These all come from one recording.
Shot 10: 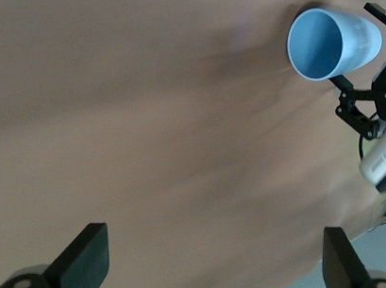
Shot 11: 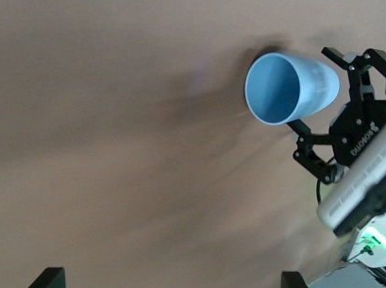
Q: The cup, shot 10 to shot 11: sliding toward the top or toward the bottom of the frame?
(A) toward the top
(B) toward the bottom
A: B
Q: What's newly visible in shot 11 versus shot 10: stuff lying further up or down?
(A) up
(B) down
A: A
